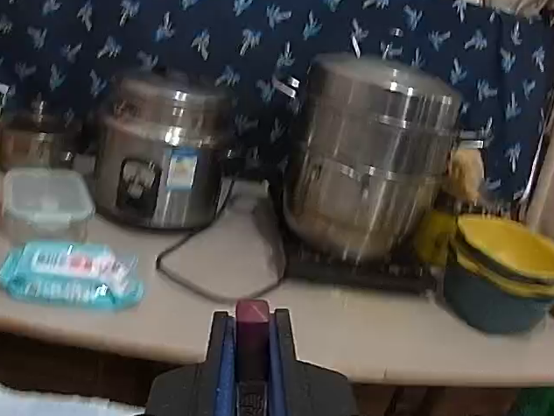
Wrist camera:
- To set a sponge in the same half of the image as the wipes pack, should the robot put it in the right or left half?
a) right b) left
- b
- If the image is given a quarter turn counterclockwise, would the rice cooker end up above or below the wipes pack?
a) below b) above
- b
- Suppose the image is cut in two down the middle and only the right piece is saved. Is the steel steamer pot @ (372,160) in the saved piece?
a) no b) yes
- b
- Hooking the rice cooker and towing it leftward across the picture would take it which way, away from the centre or toward the centre?
a) away from the centre b) toward the centre
- a
- Swinging the camera to the left, is the steel steamer pot @ (372,160) lost from view later or earlier than the middle of the current shot?
a) earlier b) later
- a
